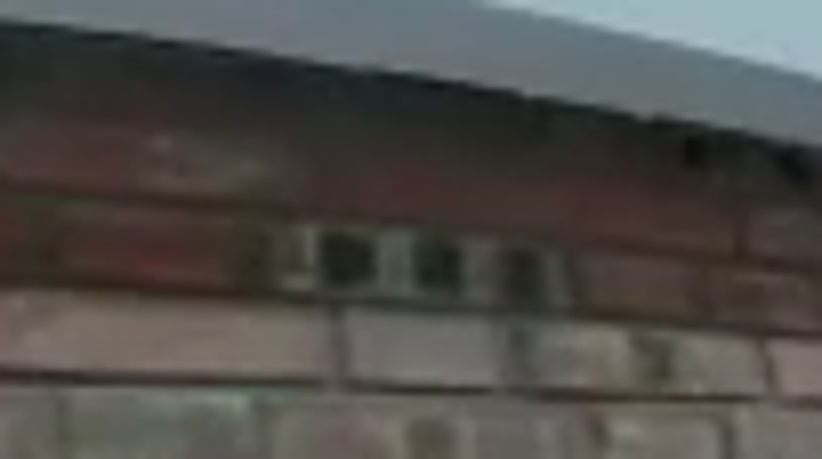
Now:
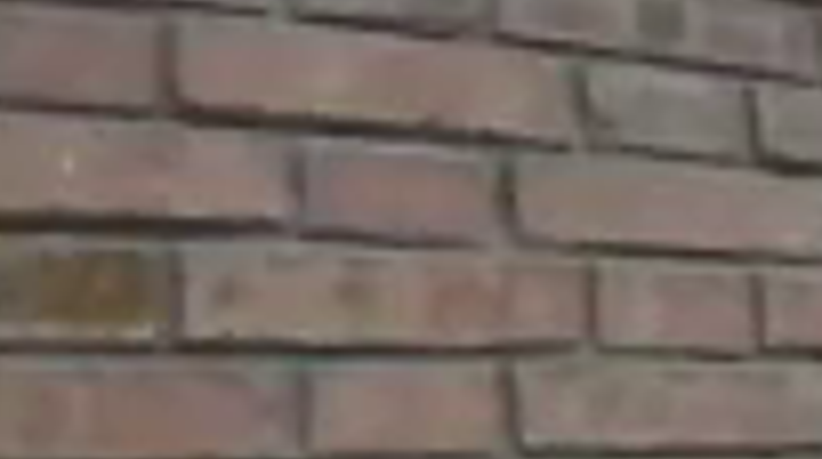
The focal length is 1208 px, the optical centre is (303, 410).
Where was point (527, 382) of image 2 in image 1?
out of view
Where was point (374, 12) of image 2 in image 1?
out of view
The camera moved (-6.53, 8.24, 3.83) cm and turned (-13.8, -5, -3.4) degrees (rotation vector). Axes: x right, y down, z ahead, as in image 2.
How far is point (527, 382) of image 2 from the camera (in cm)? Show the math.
In image 1: out of view, so can't triangulate
Depth: about 66.8 cm
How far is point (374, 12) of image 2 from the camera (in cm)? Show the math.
In image 1: out of view, so can't triangulate
Depth: about 64.5 cm
